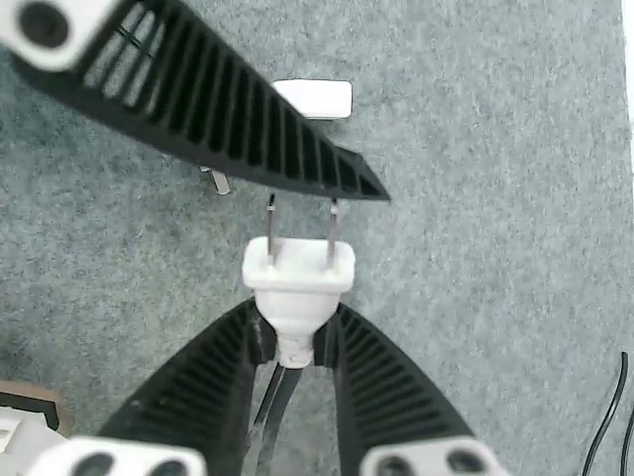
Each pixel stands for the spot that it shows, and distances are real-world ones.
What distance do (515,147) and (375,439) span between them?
33.5 cm

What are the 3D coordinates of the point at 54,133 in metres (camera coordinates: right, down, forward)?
(-0.144, -0.056, 0.237)

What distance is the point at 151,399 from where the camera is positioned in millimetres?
85

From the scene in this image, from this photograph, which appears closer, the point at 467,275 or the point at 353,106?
the point at 353,106

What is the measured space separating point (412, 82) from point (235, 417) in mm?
284

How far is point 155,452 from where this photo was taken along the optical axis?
7.3 cm

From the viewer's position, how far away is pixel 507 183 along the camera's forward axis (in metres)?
0.36

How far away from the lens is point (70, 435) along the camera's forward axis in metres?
0.25

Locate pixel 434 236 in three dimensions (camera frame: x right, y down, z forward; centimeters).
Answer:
(8.2, -0.1, 33.7)

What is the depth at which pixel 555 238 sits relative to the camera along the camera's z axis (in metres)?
0.39

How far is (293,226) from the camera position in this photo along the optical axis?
0.961 ft

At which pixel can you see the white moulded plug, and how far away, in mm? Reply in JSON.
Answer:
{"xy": [297, 282], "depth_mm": 105}

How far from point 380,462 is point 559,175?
1.232ft

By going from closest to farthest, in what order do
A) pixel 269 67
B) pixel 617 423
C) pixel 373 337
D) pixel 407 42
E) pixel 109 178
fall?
pixel 373 337 < pixel 109 178 < pixel 269 67 < pixel 407 42 < pixel 617 423

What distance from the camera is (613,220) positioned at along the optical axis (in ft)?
1.36

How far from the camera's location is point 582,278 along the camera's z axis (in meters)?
0.40

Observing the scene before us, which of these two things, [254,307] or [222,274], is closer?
[254,307]

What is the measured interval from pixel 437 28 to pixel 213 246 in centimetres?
22.4
